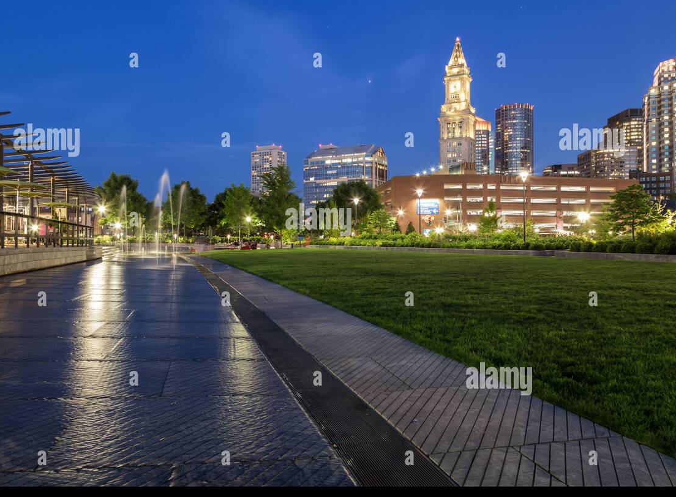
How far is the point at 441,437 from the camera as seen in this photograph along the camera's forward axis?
11.9 feet

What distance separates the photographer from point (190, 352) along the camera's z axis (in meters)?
6.17

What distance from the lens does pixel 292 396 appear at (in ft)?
14.9

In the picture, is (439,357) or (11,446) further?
(439,357)

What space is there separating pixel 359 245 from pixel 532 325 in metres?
54.6

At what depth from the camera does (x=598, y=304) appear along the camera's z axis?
10.4 m

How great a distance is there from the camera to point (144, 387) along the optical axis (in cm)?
464

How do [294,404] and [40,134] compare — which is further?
[40,134]

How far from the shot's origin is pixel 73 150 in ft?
107

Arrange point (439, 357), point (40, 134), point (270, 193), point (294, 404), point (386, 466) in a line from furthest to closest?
point (270, 193)
point (40, 134)
point (439, 357)
point (294, 404)
point (386, 466)

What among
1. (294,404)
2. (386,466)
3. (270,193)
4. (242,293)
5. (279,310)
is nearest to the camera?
(386,466)

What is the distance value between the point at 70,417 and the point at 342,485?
241 centimetres

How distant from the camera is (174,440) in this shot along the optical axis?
341 centimetres

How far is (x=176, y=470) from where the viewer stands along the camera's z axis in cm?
296

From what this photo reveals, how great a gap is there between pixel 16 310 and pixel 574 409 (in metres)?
9.65

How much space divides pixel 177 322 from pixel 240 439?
5331 mm

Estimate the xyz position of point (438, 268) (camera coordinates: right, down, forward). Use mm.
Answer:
(4838, 966, 22759)

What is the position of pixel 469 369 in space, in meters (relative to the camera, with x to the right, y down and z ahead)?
(1.50, 1.39, 5.42)

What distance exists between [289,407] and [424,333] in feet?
12.2

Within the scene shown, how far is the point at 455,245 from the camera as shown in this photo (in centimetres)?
4878

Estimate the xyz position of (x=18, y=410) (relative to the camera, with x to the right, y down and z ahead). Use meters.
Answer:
(-2.74, 1.39, 3.89)

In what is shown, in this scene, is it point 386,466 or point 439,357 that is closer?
point 386,466

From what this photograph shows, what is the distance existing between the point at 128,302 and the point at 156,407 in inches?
291
